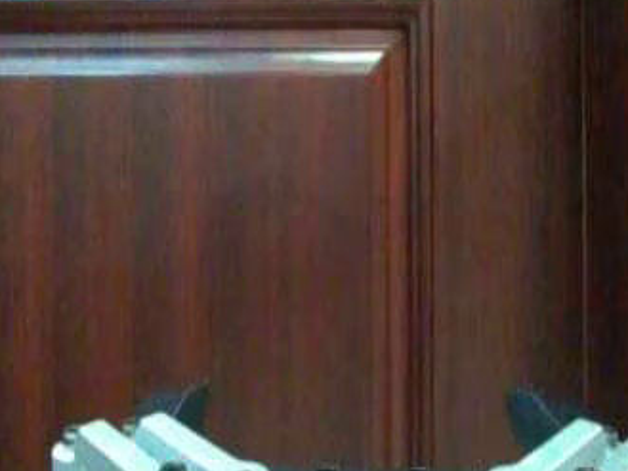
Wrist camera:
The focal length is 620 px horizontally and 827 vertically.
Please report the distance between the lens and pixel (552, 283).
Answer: 47 centimeters
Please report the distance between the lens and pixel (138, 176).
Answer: 47 centimeters
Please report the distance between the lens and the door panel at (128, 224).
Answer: 47 centimeters
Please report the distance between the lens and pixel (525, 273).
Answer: 47 centimeters
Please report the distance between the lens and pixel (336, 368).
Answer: 48 centimeters
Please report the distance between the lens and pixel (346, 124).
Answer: 47 centimeters
